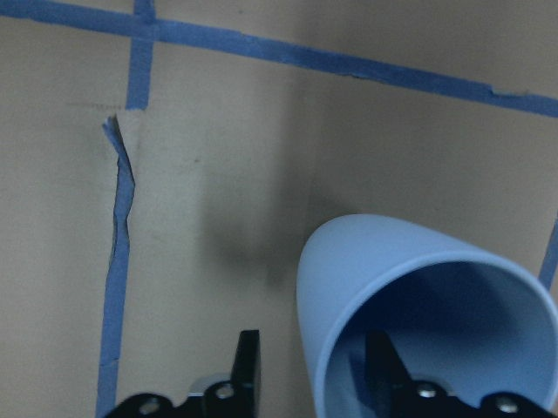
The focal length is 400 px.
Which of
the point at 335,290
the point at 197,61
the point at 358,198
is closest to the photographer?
the point at 335,290

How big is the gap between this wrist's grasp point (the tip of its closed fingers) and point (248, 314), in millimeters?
70

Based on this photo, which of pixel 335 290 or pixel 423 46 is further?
pixel 423 46

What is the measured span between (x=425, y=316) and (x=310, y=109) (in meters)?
0.118

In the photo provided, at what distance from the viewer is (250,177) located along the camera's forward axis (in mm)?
206

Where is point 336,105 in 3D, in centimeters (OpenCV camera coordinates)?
(2.7, -5.2, 20.4)

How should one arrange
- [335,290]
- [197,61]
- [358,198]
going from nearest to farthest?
[335,290] → [197,61] → [358,198]

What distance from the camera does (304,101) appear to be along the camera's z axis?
0.201m

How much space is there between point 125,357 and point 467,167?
21.3 cm

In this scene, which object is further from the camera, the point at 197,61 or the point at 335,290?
the point at 197,61

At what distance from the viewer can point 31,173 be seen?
19.4cm

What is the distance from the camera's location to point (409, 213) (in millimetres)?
221

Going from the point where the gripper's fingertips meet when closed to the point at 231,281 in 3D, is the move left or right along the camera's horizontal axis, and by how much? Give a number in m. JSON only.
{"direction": "left", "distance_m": 0.040}

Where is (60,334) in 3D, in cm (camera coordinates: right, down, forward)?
(-11.7, 6.7, 21.2)

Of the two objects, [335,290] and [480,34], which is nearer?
[335,290]

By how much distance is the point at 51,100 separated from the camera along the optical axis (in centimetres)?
18.8

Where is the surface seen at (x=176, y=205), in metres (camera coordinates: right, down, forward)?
(-0.054, -0.001, 0.205)

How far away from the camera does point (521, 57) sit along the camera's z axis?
0.686 ft

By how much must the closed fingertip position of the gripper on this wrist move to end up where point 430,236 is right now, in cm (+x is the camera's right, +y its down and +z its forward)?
(4.9, -4.7, 0.5)

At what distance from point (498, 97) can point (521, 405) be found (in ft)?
0.536

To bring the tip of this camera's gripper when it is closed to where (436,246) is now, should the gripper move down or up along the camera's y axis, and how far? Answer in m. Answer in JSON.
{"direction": "up", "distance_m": 0.044}

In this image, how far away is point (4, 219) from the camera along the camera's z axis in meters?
0.197

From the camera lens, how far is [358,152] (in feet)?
0.689

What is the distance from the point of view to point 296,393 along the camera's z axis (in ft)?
0.777

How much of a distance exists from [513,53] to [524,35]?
1.0 centimetres

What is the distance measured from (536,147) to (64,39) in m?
0.246

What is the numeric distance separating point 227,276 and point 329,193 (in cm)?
7.0
